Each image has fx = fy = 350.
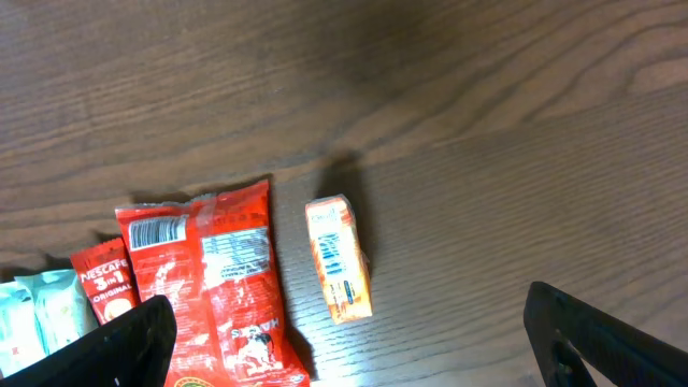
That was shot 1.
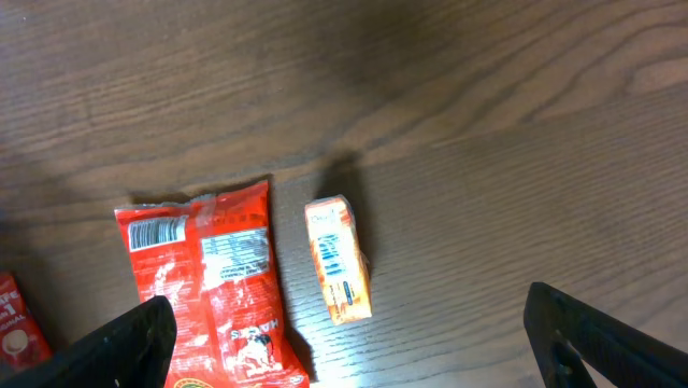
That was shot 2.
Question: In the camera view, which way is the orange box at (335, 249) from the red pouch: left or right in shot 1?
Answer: right

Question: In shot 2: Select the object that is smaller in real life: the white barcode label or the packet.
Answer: the white barcode label

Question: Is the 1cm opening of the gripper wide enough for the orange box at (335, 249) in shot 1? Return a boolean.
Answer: false

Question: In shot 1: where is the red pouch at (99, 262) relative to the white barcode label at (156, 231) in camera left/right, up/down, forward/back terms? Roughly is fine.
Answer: left: 4cm, down: 2cm, forward: 1cm

